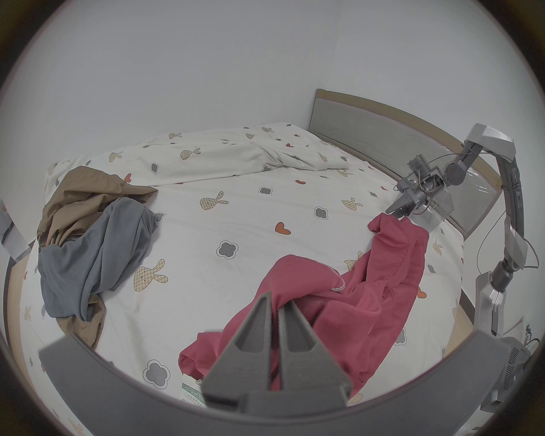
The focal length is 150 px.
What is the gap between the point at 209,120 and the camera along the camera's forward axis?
0.764m

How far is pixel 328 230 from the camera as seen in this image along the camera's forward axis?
1.247ft

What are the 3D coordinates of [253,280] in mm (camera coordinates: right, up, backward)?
(-37, -117, -265)

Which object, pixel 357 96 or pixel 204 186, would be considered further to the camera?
pixel 357 96

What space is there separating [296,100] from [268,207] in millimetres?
1086

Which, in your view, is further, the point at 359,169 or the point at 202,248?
the point at 359,169

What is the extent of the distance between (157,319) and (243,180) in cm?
46.1

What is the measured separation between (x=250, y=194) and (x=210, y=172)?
0.629ft

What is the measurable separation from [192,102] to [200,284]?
37.08 inches

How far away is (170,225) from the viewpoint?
0.330 metres

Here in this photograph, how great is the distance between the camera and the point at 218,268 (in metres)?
0.273

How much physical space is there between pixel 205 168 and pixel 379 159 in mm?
1050

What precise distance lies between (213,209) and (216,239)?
0.109 m

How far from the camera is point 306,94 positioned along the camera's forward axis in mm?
985

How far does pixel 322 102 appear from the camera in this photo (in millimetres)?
1002

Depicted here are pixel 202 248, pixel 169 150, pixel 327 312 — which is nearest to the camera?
pixel 327 312

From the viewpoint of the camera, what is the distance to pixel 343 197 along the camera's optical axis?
50.8 cm

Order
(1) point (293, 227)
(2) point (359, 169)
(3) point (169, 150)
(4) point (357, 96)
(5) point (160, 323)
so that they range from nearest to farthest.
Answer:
(5) point (160, 323) → (1) point (293, 227) → (3) point (169, 150) → (2) point (359, 169) → (4) point (357, 96)

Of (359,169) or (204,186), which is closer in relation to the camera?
(204,186)

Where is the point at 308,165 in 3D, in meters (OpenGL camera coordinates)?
(0.157, 0.232, -0.613)

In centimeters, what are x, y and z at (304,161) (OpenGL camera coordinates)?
(14.0, 24.8, -60.4)

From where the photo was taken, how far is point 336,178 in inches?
24.20

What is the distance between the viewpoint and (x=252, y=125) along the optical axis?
3.064 ft
